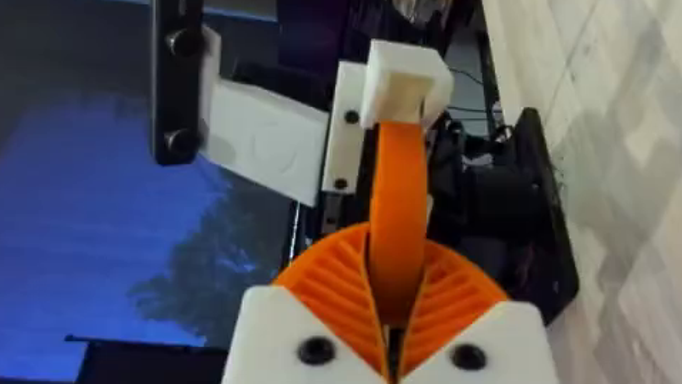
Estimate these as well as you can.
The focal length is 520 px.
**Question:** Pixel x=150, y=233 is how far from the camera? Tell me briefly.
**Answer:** 2.5 meters or so.

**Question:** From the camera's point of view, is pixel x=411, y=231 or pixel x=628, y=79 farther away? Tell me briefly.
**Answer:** Pixel x=628, y=79.

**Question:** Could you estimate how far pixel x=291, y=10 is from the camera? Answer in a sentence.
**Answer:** That's 1.9 meters.

